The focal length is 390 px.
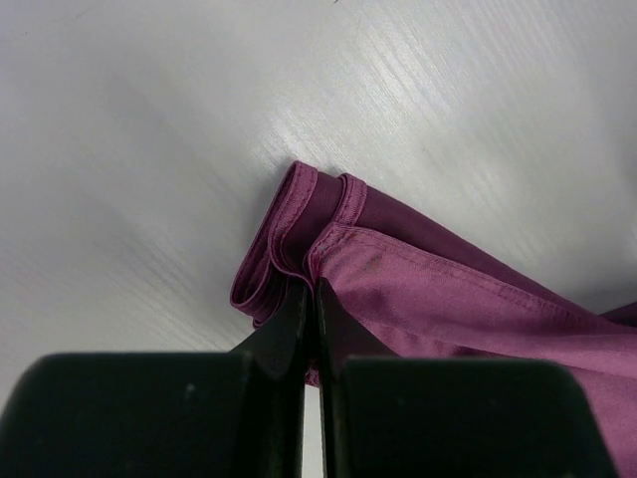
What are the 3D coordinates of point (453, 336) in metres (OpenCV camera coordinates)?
(0.057, 0.040, 0.165)

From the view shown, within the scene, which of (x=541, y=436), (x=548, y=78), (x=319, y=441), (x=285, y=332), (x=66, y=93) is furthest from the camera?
(x=319, y=441)

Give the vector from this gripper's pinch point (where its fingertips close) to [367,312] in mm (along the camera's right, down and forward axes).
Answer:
(23, 10, 9)

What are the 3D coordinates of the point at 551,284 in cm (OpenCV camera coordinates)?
(11.2, 2.1, 18.6)

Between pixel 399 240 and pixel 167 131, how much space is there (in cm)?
9.3

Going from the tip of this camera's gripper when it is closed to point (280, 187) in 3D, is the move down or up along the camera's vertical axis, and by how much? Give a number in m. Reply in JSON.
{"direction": "up", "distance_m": 0.038}

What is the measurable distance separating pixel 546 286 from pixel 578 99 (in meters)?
0.085

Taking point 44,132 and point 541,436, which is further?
point 44,132

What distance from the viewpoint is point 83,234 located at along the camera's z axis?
137 mm

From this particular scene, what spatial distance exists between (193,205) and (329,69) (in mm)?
70

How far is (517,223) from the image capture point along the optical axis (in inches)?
6.83

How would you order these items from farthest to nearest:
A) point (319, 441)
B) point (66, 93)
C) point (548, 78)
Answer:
point (319, 441) > point (548, 78) > point (66, 93)

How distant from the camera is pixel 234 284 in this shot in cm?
14.9

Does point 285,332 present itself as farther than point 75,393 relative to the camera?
Yes

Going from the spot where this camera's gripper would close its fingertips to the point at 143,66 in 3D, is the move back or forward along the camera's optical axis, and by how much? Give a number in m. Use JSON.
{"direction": "back", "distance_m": 0.022}

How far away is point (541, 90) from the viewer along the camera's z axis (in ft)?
0.525

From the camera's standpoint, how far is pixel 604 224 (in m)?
0.184

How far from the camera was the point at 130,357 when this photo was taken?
35 mm

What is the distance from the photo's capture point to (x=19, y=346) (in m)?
0.141

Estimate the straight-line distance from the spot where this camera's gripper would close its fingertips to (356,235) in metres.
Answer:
0.027

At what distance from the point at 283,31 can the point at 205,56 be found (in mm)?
28

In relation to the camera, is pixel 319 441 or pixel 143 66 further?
pixel 319 441

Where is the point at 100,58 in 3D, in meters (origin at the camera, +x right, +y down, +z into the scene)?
(-0.071, -0.059, 0.125)

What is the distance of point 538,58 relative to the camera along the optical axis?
0.156m

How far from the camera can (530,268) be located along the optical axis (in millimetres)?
181

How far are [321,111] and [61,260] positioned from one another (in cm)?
10.8

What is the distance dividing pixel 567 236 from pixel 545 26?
0.300 ft
